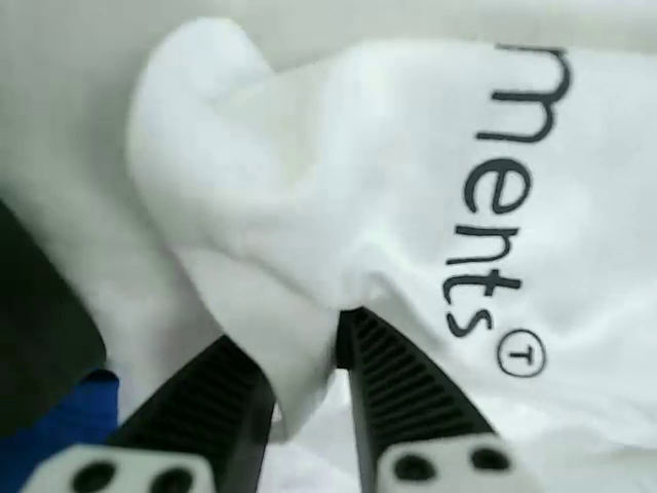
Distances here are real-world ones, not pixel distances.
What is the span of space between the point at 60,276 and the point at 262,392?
0.165 feet

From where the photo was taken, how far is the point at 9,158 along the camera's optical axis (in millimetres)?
84

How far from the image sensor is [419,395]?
9.1cm

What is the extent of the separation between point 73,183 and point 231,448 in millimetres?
57

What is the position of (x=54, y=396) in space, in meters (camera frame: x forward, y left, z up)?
(0.106, 0.062, -0.034)

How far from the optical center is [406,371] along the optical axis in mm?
97

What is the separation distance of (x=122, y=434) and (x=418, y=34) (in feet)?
0.278

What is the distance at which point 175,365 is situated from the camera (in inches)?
4.73

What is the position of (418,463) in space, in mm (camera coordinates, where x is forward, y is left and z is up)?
(75, -14, -35)

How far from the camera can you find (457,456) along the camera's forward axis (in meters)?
0.075

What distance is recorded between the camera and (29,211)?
91 millimetres

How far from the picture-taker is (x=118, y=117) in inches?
3.18

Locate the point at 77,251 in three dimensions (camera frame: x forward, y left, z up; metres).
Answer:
(0.098, 0.053, -0.001)

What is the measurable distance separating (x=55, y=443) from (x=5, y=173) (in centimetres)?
7.7

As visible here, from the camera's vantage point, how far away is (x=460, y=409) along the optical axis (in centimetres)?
8.9

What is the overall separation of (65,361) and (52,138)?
51 millimetres

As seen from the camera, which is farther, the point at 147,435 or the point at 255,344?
the point at 255,344

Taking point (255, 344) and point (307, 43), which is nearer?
point (307, 43)

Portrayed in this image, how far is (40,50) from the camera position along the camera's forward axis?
0.073 metres

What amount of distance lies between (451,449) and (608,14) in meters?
0.074
